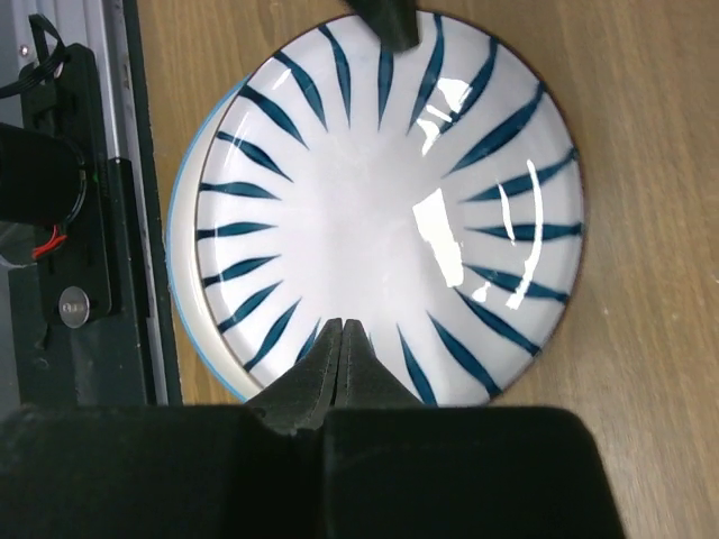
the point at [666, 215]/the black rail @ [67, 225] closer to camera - the point at [666, 215]
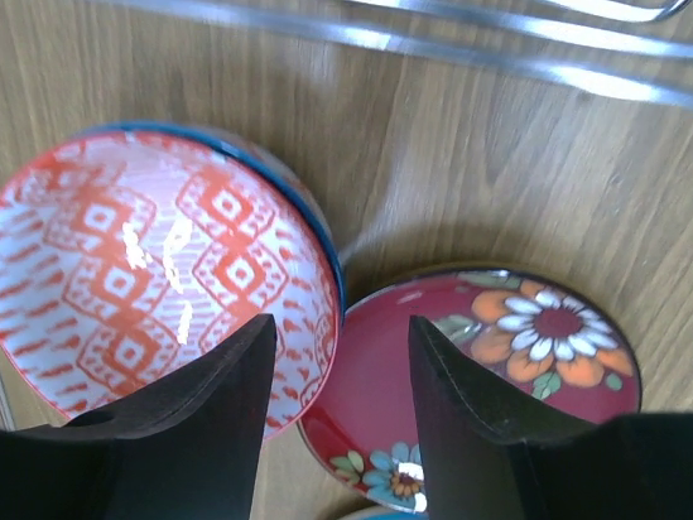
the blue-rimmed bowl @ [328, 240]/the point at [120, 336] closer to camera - the blue-rimmed bowl @ [328, 240]
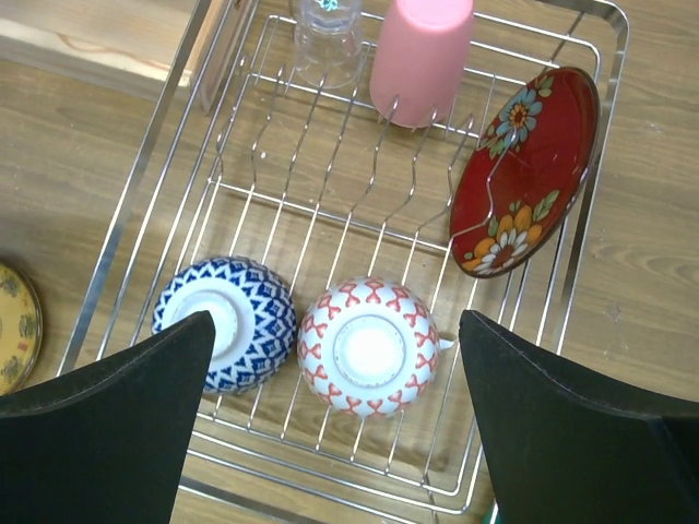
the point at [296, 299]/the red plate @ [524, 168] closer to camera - the red plate @ [524, 168]
